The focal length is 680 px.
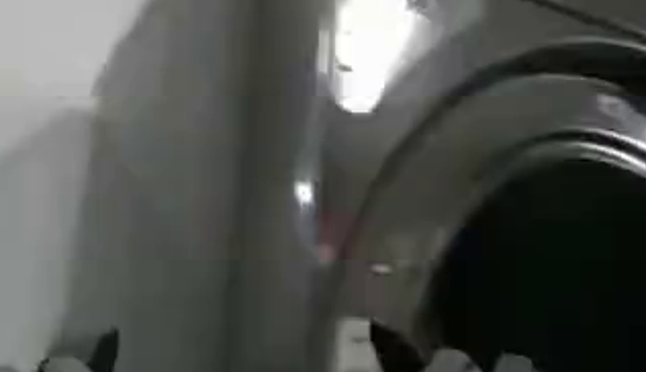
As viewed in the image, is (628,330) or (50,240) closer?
(628,330)

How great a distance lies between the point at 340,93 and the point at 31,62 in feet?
2.459

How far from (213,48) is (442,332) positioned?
27.5cm

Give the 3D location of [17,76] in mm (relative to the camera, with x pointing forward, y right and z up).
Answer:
(1010, -483, 174)

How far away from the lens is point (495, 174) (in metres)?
0.525

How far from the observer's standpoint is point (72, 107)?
1.044 m

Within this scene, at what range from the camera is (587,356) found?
0.573 metres

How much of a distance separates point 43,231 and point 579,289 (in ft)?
2.437

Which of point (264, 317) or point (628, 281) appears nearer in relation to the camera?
point (264, 317)

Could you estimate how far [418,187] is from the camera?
0.481m

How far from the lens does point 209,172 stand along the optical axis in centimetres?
49.4

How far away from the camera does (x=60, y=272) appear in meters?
0.972

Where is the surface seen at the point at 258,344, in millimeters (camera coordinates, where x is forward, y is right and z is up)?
(425, -42, -100)

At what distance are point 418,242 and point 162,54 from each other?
36.9 centimetres

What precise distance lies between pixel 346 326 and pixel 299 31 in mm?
200

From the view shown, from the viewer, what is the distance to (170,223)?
0.571 metres

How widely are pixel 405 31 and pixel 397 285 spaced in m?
0.181

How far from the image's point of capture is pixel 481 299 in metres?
0.521

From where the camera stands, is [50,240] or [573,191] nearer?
[573,191]

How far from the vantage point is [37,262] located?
0.959m

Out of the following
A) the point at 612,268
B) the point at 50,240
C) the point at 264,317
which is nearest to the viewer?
the point at 264,317

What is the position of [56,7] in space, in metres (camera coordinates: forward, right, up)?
(1.073, -0.444, 0.299)

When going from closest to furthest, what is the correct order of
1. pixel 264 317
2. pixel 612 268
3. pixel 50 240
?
pixel 264 317, pixel 612 268, pixel 50 240
